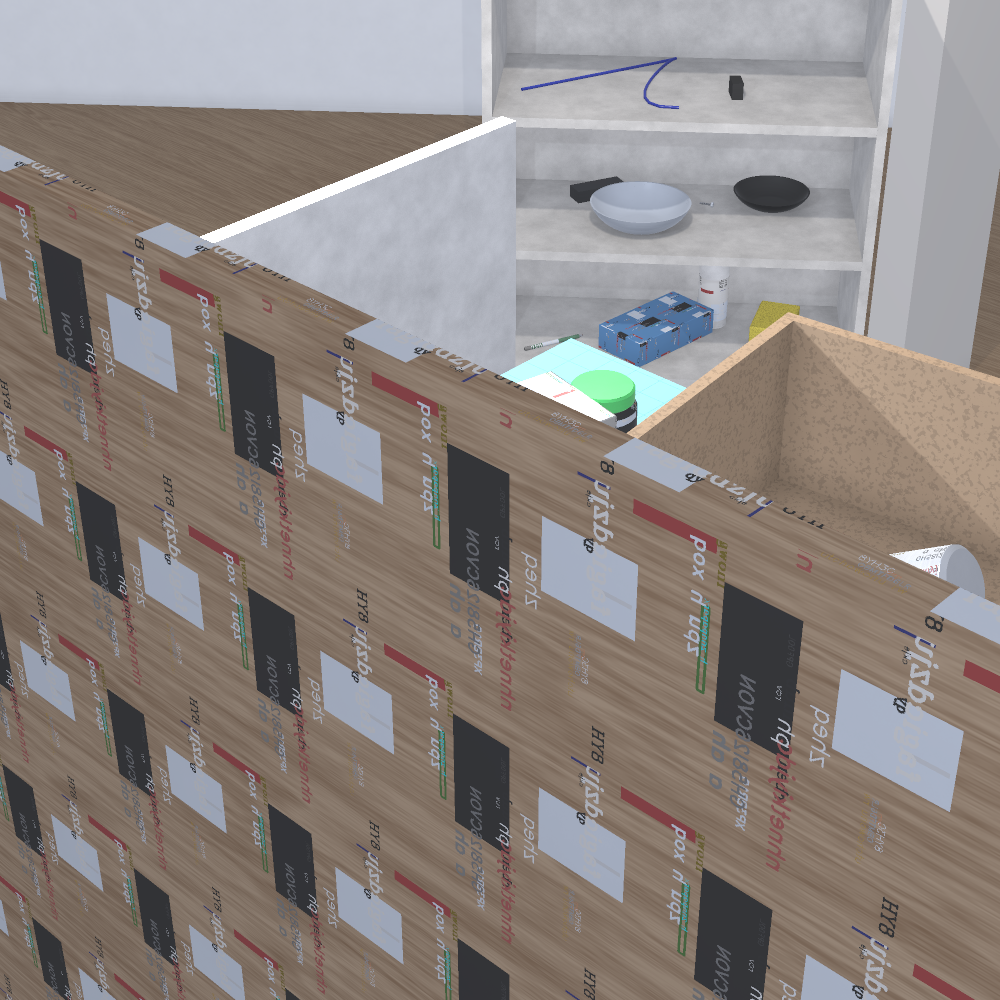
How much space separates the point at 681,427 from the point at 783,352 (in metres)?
0.172

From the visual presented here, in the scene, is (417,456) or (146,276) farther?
(146,276)

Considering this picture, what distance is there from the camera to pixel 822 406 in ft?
5.577

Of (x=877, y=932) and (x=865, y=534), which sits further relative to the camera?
(x=865, y=534)

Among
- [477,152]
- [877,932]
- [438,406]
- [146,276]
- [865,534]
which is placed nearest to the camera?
[877,932]

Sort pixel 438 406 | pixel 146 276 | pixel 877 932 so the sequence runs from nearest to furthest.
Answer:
1. pixel 877 932
2. pixel 438 406
3. pixel 146 276

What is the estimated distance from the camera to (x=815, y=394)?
1699 millimetres

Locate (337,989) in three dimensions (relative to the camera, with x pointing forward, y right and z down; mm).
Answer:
(1117, -97, 292)

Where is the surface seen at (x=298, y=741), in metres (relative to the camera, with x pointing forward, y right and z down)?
(1.028, -0.111, 0.133)

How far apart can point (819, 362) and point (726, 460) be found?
12.5 cm

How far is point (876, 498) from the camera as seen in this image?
1709mm

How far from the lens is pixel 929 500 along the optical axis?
167.4cm

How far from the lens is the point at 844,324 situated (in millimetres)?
3358

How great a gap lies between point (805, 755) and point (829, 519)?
984 millimetres

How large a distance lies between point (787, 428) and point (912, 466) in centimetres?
12.7

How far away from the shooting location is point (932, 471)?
165.8 cm

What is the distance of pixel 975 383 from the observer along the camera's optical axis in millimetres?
1591

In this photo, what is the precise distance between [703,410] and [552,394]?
0.435ft

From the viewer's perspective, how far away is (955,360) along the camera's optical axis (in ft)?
12.274

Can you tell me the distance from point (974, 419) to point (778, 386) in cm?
18.3

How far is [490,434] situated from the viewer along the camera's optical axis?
803 millimetres

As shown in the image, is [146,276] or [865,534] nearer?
[146,276]

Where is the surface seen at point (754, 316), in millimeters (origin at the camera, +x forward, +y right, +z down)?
(3392, 461, -333)
